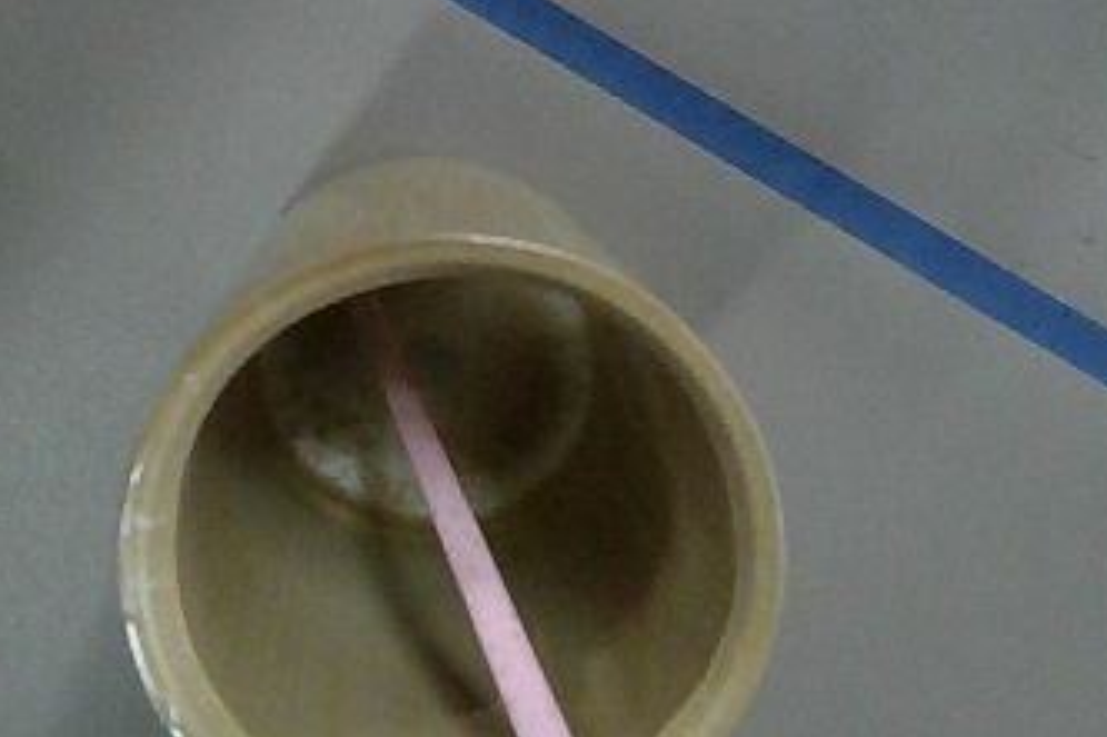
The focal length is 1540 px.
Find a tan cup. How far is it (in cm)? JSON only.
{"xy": [301, 641], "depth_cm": 23.5}
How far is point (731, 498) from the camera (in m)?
0.20
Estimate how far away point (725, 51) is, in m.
0.31
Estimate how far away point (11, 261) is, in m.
0.32
